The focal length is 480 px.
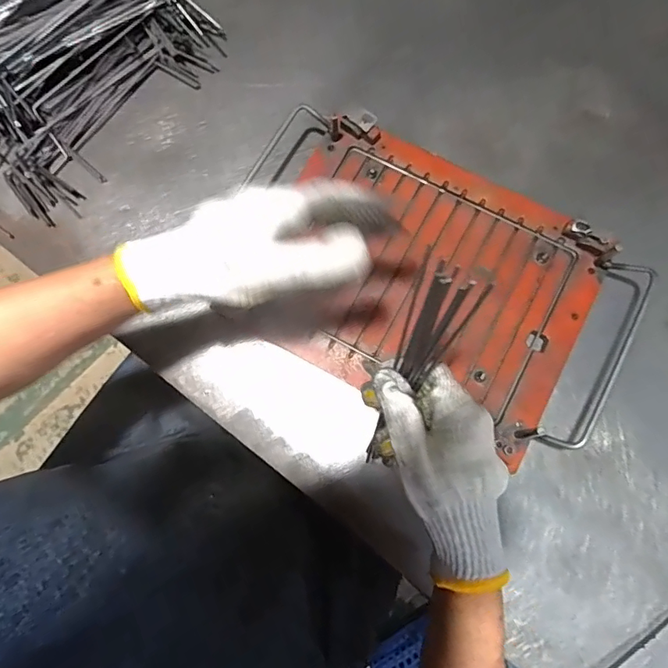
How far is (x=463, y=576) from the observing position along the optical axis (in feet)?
0.935

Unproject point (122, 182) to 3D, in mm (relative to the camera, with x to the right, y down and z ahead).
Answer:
(-217, -155, 491)

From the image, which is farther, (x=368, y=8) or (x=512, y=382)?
(x=368, y=8)

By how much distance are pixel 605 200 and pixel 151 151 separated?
465 millimetres

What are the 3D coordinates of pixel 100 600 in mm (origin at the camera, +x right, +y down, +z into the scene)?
(-107, 122, 220)

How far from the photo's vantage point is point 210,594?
0.853ft

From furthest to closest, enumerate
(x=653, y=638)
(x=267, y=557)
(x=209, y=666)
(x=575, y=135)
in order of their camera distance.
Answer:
(x=575, y=135)
(x=653, y=638)
(x=267, y=557)
(x=209, y=666)

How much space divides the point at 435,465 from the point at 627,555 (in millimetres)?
230

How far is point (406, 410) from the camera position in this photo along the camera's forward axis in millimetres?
318

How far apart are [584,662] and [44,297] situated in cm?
48.3

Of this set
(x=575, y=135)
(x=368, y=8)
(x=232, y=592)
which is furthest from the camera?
(x=368, y=8)

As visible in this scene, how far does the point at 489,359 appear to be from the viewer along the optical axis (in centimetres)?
43.0

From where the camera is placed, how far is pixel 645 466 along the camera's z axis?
0.419 m

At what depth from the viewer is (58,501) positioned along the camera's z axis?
251mm

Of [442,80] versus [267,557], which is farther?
[442,80]

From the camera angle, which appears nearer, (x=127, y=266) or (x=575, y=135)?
(x=127, y=266)

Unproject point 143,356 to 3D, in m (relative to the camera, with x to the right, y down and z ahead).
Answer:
(-0.182, 0.021, 0.458)

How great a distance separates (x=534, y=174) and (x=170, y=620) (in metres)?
0.473

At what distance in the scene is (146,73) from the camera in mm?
511

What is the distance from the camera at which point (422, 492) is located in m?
0.297

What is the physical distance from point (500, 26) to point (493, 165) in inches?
7.90

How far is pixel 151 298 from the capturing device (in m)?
0.294

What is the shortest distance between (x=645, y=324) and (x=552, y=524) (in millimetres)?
204
